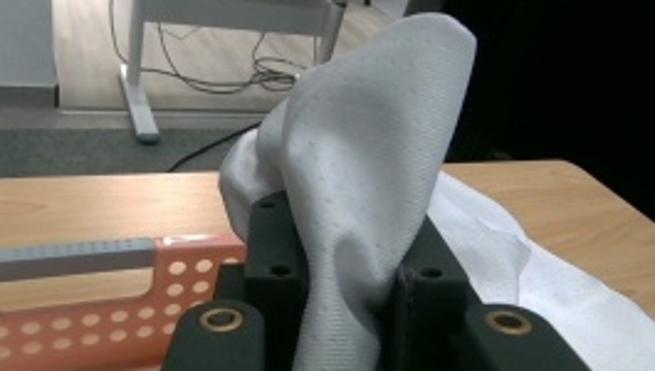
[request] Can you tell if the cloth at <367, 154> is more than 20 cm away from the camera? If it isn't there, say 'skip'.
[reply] No
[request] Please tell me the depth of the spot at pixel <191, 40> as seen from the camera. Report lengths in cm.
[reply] 241.7
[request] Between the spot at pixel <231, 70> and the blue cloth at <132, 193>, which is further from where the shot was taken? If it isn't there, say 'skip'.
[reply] skip
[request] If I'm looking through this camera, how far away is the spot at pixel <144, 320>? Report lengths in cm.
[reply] 29.1
